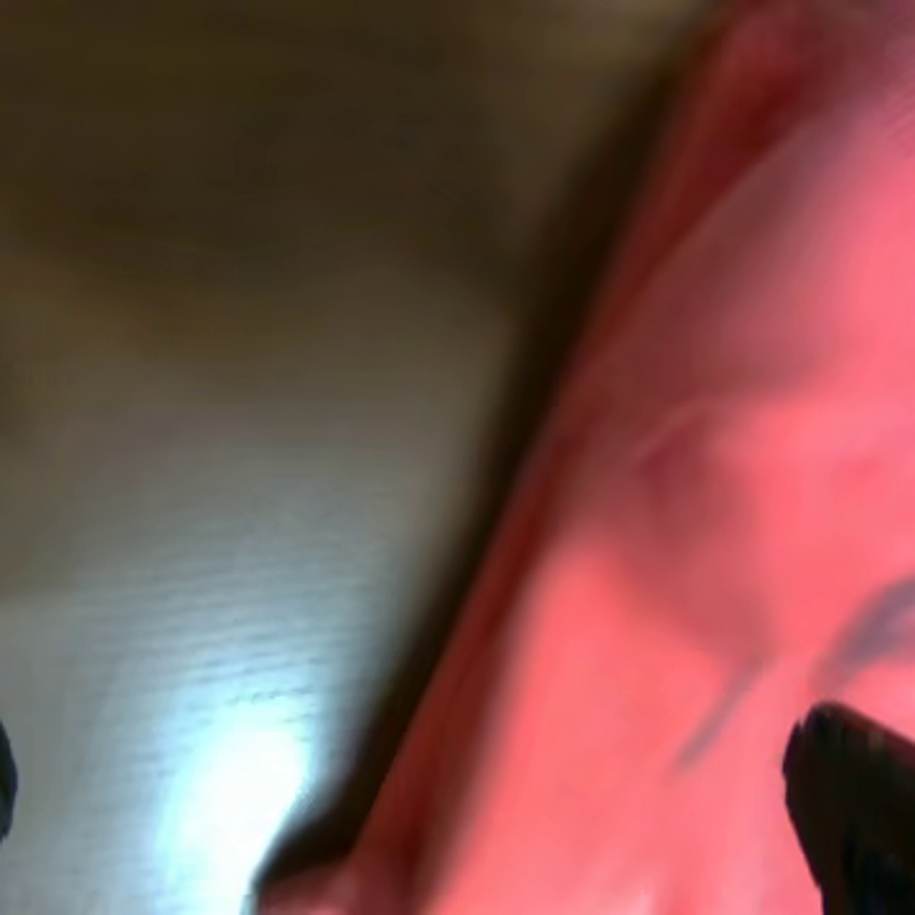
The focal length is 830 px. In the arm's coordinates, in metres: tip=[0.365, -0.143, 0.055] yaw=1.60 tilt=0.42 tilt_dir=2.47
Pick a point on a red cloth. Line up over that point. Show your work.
Red cloth: pixel (862, 507)
Spot straight below the gripper: (300, 587)
Offset right in the image ≈ 0.133 m
Offset up in the image ≈ 0.009 m
Image right, in the arm's axes = (cos(yaw), sin(yaw)) = (cos(1.60), sin(1.60)) = (-0.029, 1.000)
Image up, in the arm's axes = (-sin(yaw), cos(yaw)) = (-1.000, -0.029)
Move = offset right · image right + offset up · image up = 0.133 · (-0.029, 1.000) + 0.009 · (-1.000, -0.029) = (-0.013, 0.133) m
Goal = tip + move = (0.365, -0.143) + (-0.013, 0.133) = (0.352, -0.010) m
Length of the move = √((-0.013)² + 0.133²) = 0.134 m
Already lined up (within 0.02 m)? 0.134 ≥ 0.02, so no
